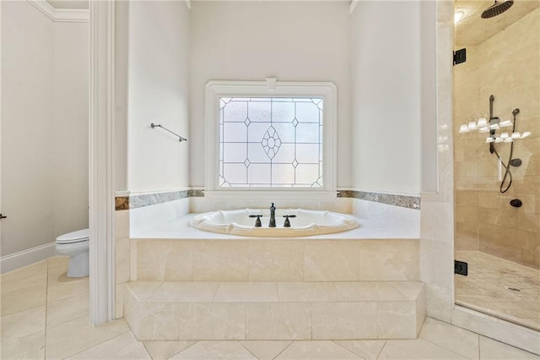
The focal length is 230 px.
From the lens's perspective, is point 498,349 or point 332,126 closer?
point 498,349

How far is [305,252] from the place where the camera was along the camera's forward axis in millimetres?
1470

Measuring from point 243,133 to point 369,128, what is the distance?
4.56ft

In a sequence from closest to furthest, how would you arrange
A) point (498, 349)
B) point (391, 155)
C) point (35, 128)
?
point (498, 349)
point (391, 155)
point (35, 128)

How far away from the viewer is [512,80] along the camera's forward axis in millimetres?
2170

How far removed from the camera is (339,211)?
260 cm

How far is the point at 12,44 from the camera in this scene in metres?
2.15

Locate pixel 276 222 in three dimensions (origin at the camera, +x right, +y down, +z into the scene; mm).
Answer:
(66, 447, 2363)

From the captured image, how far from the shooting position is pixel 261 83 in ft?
8.46

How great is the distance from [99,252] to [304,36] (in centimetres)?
282

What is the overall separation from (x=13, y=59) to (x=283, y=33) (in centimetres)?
271

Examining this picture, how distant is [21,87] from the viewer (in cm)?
223

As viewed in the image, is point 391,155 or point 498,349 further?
point 391,155

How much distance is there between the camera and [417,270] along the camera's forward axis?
4.86ft

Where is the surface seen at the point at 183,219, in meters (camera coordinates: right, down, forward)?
(-0.83, 0.38, 2.17)

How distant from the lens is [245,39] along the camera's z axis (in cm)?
258

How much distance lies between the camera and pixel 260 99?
267 cm

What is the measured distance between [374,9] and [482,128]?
1.62 meters

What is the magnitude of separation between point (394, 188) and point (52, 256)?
3.54m

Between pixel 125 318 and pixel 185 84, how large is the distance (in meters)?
2.18

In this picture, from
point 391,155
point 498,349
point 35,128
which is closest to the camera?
point 498,349

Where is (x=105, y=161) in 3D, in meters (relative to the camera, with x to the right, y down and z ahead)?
(-0.98, -0.11, 1.34)

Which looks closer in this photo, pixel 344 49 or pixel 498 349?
pixel 498 349
